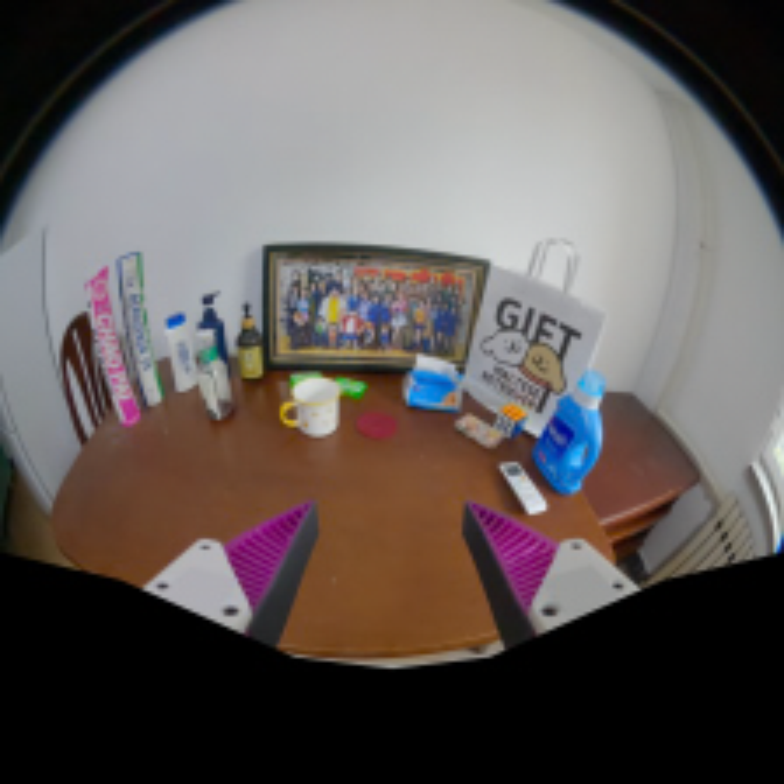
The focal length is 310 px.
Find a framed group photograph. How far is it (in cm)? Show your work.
Location: (323, 306)
Edge pixels: (376, 246), (376, 369)
Size in pixels = 369 - 246 = 123 px
Physical size ≈ 32.9 cm
Distance from the camera = focal length × physical size / size in pixels = 310 × 32.9 / 123 = 82.9 cm
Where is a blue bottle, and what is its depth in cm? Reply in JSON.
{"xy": [568, 446], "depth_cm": 50.4}
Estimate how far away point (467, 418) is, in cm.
69.2
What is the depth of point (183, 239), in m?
0.651
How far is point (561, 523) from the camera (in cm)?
47.4
